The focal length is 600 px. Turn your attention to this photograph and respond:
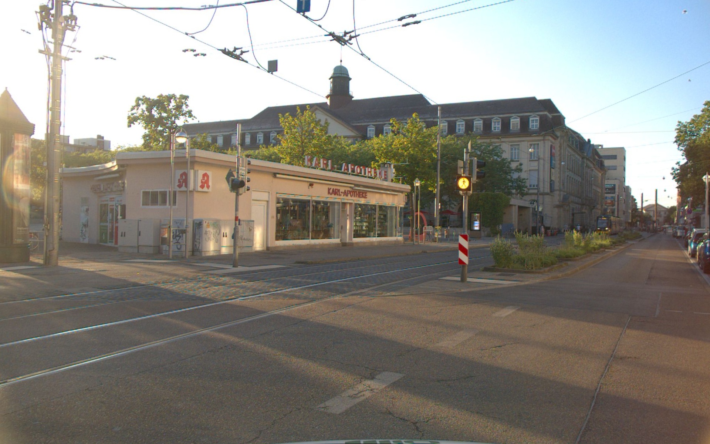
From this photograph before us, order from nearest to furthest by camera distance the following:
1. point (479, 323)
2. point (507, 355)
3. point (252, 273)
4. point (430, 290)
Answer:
point (507, 355) < point (479, 323) < point (430, 290) < point (252, 273)

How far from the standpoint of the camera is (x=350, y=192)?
117ft

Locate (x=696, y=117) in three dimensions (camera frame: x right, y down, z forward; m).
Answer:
(42.74, -12.26, 75.95)

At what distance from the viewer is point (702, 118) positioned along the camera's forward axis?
7254cm

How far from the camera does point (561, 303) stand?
37.2 feet

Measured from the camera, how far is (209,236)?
23895 mm

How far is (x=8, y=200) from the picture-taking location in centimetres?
1907

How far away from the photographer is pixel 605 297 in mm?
12330

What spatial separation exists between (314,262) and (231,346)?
1427 centimetres

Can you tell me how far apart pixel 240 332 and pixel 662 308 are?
7.98 metres

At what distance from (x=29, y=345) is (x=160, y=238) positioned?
61.3ft

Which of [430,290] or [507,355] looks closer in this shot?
[507,355]

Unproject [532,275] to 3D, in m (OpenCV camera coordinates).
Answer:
(4.78, 1.51, 16.63)

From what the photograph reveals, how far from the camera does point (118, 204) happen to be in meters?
30.0

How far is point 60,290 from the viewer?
1150 cm

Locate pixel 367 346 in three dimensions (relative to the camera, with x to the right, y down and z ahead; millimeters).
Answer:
(73, 1419, 6970)

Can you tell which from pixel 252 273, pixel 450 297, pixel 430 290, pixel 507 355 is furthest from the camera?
pixel 252 273

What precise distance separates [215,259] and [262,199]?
785 centimetres

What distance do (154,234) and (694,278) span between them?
19.7 meters

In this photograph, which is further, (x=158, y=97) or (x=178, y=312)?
(x=158, y=97)

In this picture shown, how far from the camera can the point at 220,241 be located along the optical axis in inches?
963

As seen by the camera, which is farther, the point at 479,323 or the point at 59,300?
the point at 59,300

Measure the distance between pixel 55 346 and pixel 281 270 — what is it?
10.8 meters
